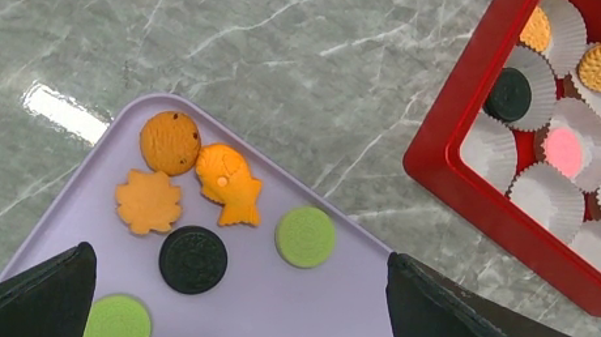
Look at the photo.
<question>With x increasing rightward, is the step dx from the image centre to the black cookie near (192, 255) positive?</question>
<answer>No</answer>
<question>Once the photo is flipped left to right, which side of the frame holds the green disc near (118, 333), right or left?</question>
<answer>Right</answer>
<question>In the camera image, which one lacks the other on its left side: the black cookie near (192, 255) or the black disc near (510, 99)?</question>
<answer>The black cookie</answer>
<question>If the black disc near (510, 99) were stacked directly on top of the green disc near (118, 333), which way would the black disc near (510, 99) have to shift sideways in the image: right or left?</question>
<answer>Left</answer>
